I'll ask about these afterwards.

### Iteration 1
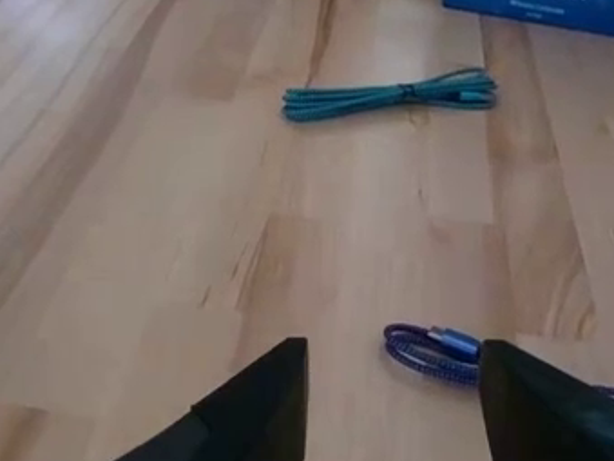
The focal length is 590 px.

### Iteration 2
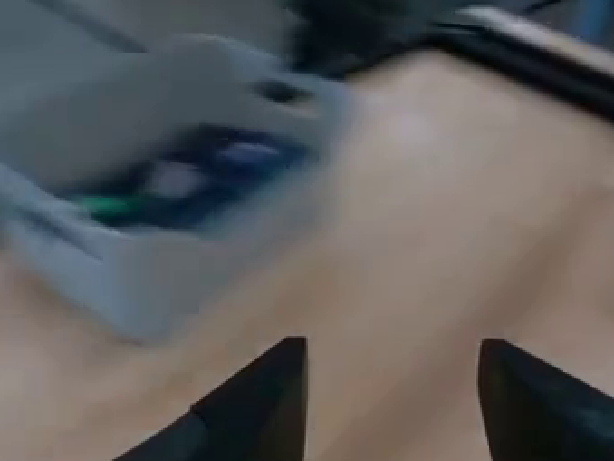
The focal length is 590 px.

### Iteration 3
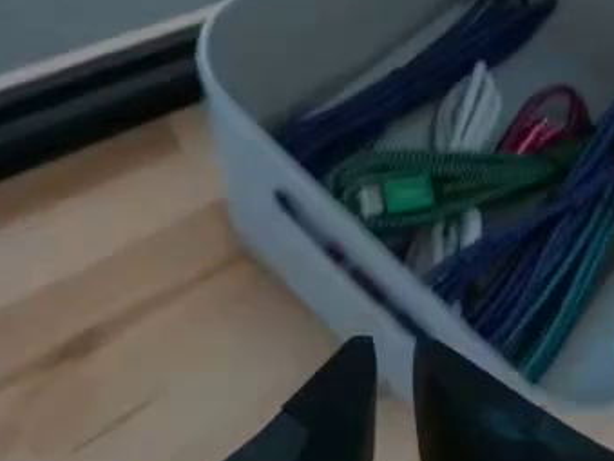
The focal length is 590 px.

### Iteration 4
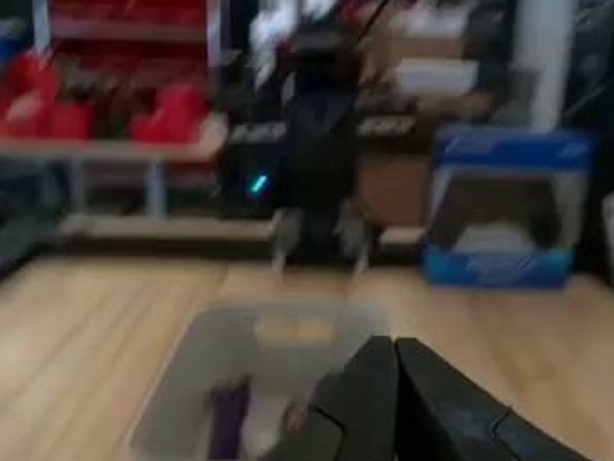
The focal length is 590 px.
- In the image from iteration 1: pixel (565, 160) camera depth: 41 centimetres
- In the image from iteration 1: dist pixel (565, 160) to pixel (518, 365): 36 centimetres
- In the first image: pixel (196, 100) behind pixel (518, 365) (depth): 34 centimetres
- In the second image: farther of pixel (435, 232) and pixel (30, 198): pixel (435, 232)
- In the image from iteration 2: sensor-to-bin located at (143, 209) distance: 37 centimetres
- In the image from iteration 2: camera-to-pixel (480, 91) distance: 63 centimetres
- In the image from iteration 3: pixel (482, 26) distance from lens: 25 centimetres
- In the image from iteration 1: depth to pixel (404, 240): 34 centimetres
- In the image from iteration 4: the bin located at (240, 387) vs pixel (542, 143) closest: the bin located at (240, 387)
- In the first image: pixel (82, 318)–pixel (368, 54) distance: 32 centimetres
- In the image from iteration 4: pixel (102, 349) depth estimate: 54 centimetres
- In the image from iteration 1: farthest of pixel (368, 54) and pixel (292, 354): pixel (368, 54)
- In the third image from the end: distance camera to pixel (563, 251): 42 centimetres
